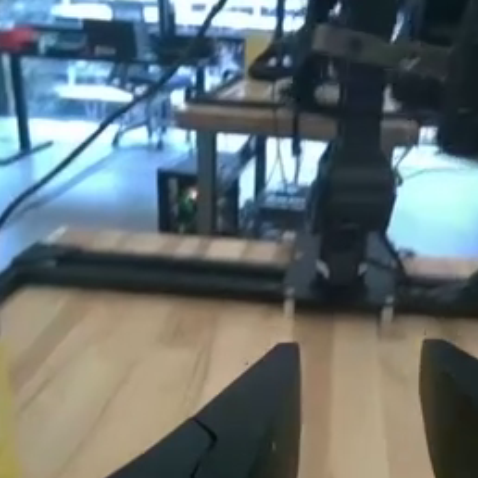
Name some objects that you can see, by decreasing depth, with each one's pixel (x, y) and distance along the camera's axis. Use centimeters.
1. black computer tower: [178, 202]; 241.4 cm
2. wooden workbench: [243, 106]; 194.7 cm

